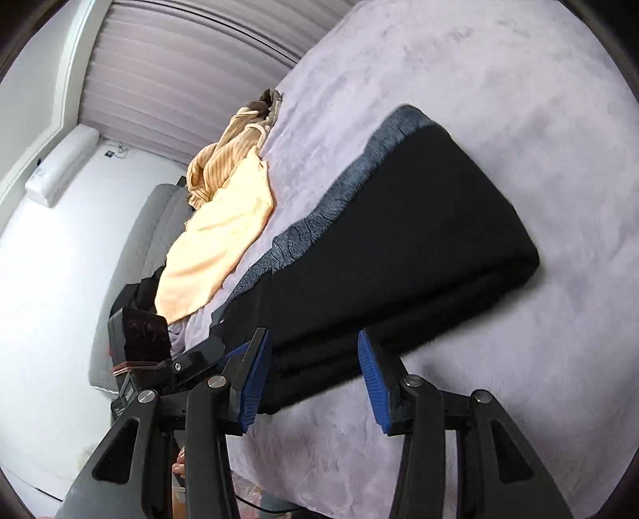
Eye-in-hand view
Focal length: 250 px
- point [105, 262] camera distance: 1.298 metres
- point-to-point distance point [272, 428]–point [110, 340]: 0.205 metres
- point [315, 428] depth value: 0.196 metres
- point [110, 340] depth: 0.174 metres
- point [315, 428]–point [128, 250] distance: 1.729 metres
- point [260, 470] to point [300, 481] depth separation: 0.056 metres
